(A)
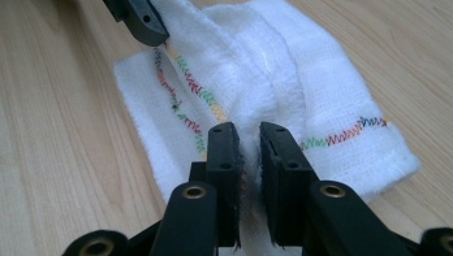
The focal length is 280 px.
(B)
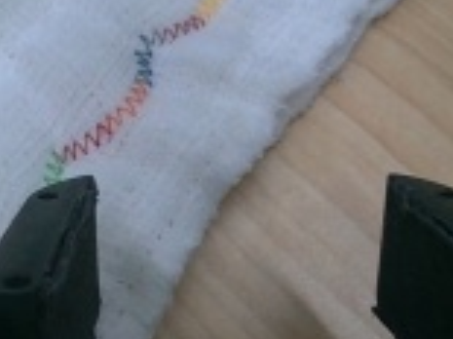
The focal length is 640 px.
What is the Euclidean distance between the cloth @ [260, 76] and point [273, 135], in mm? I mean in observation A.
24 millimeters
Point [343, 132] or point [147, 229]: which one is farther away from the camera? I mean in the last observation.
point [343, 132]
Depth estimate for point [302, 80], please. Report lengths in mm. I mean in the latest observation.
139 millimeters
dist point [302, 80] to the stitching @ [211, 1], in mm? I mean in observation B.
27 millimeters
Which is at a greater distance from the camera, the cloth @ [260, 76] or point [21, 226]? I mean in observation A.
point [21, 226]
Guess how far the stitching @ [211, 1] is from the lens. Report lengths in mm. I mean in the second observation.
143 millimeters
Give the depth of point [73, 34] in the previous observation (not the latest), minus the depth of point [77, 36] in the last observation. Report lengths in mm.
68 millimeters
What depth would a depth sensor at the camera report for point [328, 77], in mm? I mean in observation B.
146 millimeters
